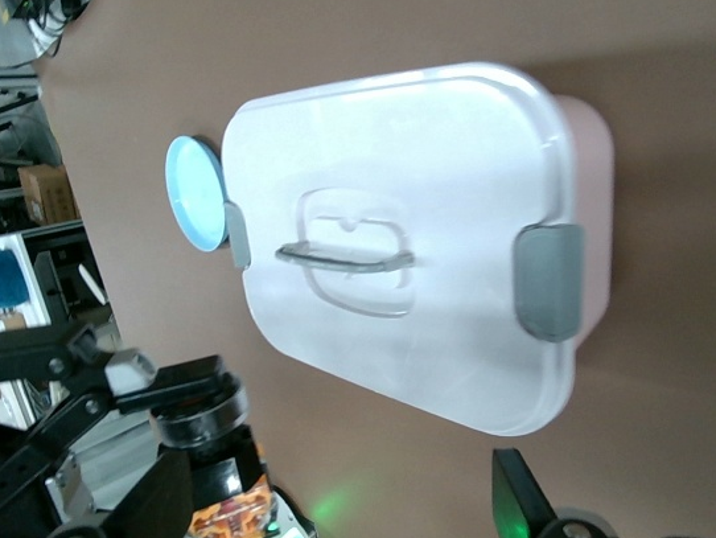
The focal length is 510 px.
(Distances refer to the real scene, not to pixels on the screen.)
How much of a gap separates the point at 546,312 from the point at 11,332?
0.27m

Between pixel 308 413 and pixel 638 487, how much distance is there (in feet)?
1.63

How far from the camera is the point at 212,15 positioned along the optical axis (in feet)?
2.27

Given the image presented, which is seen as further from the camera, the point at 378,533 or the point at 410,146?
the point at 378,533

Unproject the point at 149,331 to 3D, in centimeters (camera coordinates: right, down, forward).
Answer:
(-50.0, 15.0, 124.5)

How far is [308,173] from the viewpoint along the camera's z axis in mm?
398

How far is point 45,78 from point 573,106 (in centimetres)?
133.3

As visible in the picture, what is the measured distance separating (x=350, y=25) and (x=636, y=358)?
415mm

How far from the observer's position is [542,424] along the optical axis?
1.033ft

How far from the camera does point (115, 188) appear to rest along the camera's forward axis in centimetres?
113.4

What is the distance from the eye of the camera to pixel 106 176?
3.779ft

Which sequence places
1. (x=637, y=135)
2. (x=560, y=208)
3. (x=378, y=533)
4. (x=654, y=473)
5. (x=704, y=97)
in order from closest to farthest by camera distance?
1. (x=560, y=208)
2. (x=704, y=97)
3. (x=637, y=135)
4. (x=654, y=473)
5. (x=378, y=533)

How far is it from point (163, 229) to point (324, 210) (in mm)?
710

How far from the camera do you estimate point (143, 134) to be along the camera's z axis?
3.125 feet

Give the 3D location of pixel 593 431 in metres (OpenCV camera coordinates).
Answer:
(0.215, 0.148, 0.455)

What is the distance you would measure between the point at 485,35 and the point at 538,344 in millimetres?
274

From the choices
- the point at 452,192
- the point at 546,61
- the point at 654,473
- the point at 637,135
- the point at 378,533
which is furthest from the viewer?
the point at 378,533

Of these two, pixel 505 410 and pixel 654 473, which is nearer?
pixel 505 410

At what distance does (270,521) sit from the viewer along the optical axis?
0.24 metres

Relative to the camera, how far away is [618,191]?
1.248 ft

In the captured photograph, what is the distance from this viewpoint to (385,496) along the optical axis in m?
0.72

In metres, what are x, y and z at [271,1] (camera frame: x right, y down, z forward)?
(-0.101, -0.311, 0.599)

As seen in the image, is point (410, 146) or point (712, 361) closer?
point (410, 146)
